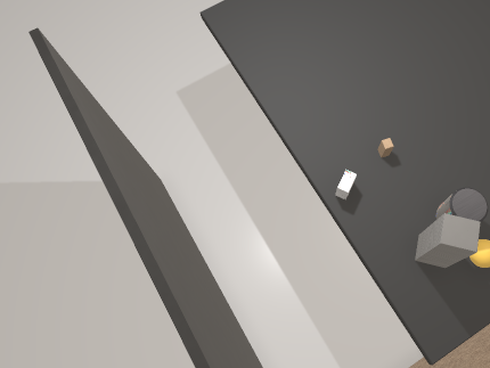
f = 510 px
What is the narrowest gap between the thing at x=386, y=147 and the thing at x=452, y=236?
0.184 m.
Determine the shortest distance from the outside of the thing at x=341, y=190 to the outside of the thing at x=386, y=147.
0.085 m.
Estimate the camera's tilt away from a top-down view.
18°.
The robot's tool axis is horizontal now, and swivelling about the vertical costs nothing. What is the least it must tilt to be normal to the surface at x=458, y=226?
90°.
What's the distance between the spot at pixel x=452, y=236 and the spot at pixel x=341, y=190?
0.257 m.
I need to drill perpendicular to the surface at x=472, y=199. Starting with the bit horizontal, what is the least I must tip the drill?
90°.
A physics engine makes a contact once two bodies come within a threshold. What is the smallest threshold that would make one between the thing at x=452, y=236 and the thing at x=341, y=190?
0.168 m.
